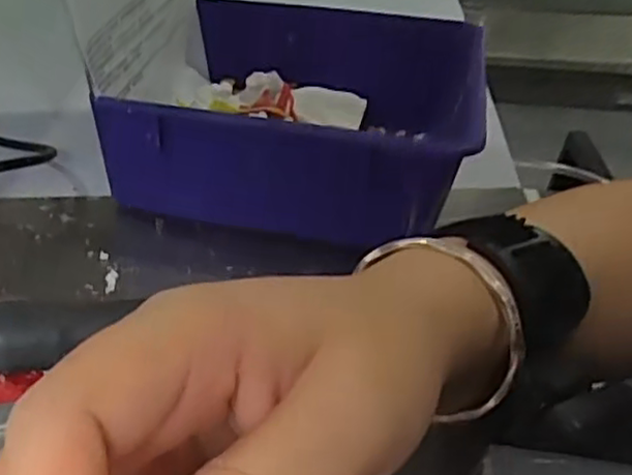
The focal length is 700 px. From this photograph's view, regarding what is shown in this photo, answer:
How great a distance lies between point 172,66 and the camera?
0.414m

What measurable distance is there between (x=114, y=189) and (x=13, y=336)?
125 mm

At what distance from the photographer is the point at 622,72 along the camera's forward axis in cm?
239.1

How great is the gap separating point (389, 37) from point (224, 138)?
16.6 centimetres

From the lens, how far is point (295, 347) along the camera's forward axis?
0.138 m

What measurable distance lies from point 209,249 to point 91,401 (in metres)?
0.228

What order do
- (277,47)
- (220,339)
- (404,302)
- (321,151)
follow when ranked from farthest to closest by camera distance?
(277,47) > (321,151) > (404,302) > (220,339)

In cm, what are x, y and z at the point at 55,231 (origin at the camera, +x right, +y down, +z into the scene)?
(-13.2, -0.4, 33.8)

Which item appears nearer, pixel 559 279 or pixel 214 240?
pixel 559 279

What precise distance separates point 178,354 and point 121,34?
10.97 inches

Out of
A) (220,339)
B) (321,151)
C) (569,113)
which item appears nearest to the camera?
(220,339)

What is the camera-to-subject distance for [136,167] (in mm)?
339

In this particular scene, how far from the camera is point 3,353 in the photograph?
244 millimetres

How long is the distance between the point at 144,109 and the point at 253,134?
0.168 feet

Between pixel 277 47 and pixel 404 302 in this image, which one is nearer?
pixel 404 302

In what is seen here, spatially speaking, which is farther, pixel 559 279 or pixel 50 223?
pixel 50 223

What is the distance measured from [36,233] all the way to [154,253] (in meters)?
0.061

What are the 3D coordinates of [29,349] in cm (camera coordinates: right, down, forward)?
(-10.8, 4.2, 24.7)

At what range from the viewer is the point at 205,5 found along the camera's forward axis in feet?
1.438

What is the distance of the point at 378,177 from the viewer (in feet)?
1.031

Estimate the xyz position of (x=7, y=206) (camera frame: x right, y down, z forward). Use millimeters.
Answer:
(-162, -17, 348)

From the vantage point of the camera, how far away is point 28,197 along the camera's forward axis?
359mm

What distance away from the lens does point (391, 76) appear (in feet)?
1.516
